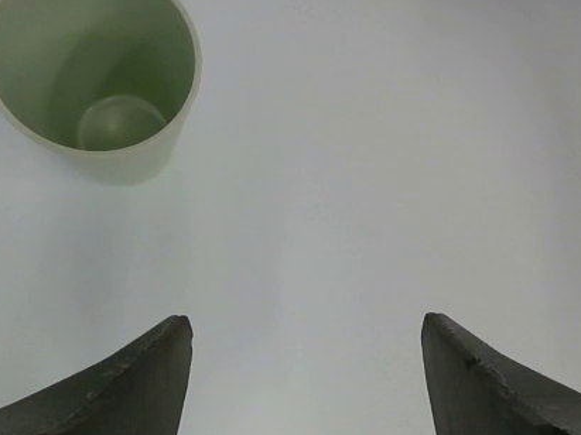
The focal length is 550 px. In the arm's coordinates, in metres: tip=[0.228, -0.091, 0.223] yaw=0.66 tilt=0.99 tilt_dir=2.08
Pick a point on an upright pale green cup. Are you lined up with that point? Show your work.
Upright pale green cup: pixel (91, 65)
Going straight down, the gripper lands at: (233, 321)
Offset right in the image ≈ -0.084 m
Offset up in the image ≈ 0.143 m
Image right, in the arm's axes = (cos(yaw), sin(yaw)) = (cos(0.66), sin(0.66)) = (0.790, 0.613)
Image up, in the arm's axes = (-sin(yaw), cos(yaw)) = (-0.613, 0.790)
Move = offset right × image right + offset up × image up = -0.084 × (0.790, 0.613) + 0.143 × (-0.613, 0.790) = (-0.154, 0.061) m
Target = tip + move = (0.228, -0.091) + (-0.154, 0.061) = (0.074, -0.030) m
Distance to move = √((-0.154)² + 0.061²) = 0.166 m
Lined up (within 0.02 m)? 0.166 ≥ 0.02, so no
